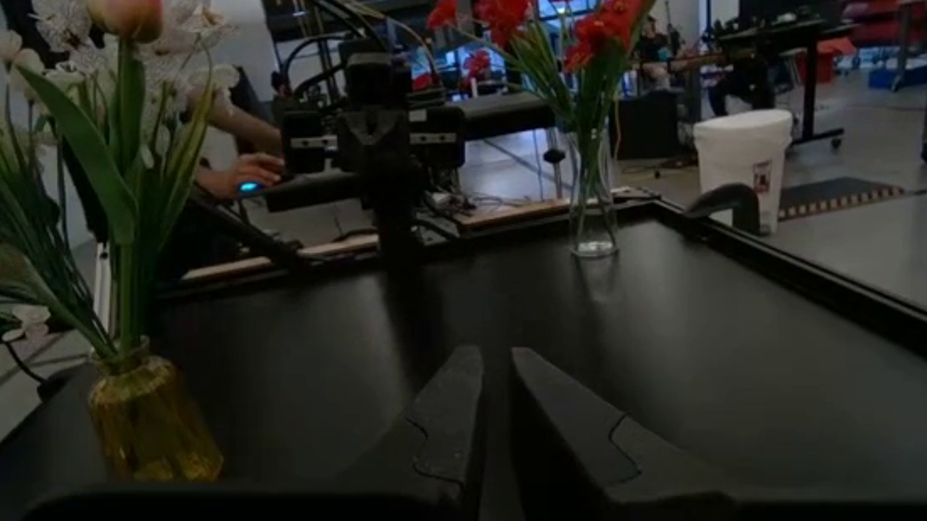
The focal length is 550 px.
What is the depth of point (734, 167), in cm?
276.0
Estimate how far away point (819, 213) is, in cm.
307.3
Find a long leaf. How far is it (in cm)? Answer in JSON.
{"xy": [76, 127], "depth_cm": 27.2}
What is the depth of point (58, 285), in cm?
32.3
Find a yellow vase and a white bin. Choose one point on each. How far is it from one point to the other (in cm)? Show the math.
Yellow vase: at (159, 444), depth: about 34.0 cm
White bin: at (742, 140), depth: about 268.8 cm
Gap in the image plane: about 181.8 cm
Depth gap = 268.8 - 34.0 = 234.8 cm
Total distance = sqrt(gap in the image plane^2 + depth gap^2) = sqrt(181.8^2 + 234.8^2) = 297.0 cm
